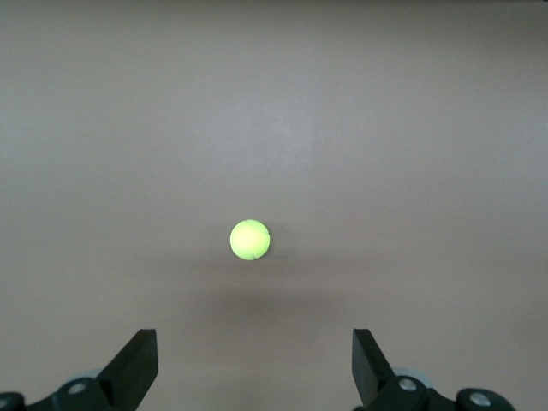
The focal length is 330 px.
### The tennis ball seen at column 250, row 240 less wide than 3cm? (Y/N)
N

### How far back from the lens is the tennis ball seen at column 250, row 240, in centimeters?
54cm

